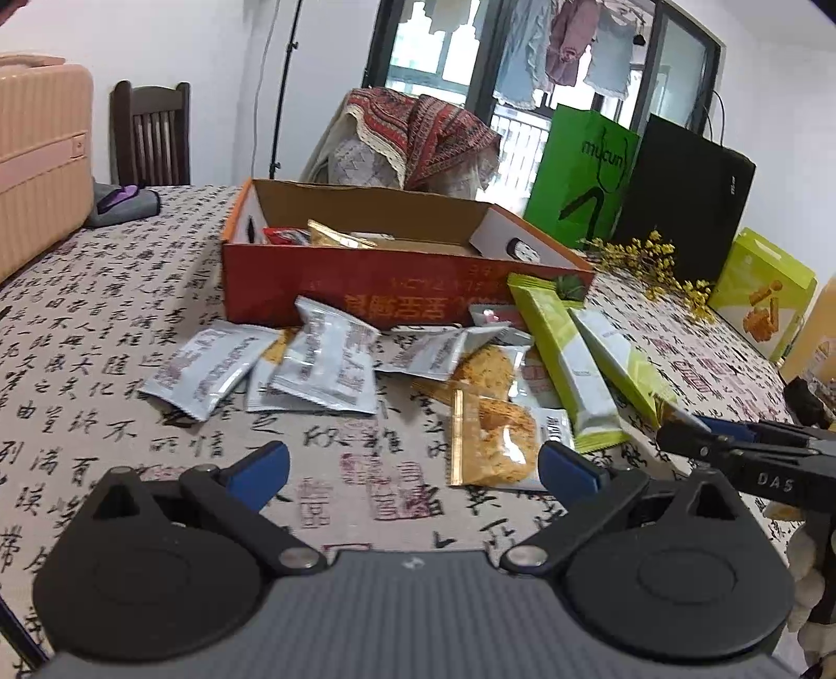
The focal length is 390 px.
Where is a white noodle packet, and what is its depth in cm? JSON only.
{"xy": [326, 369], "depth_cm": 22.9}
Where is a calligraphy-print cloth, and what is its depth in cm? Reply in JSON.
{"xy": [108, 305], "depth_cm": 26.0}
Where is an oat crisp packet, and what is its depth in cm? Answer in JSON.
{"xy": [210, 364], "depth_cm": 21.5}
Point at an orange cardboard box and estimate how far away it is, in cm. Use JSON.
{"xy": [428, 274], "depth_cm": 28.8}
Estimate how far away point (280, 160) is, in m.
1.556
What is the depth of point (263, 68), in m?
1.287
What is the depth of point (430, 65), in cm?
232.3
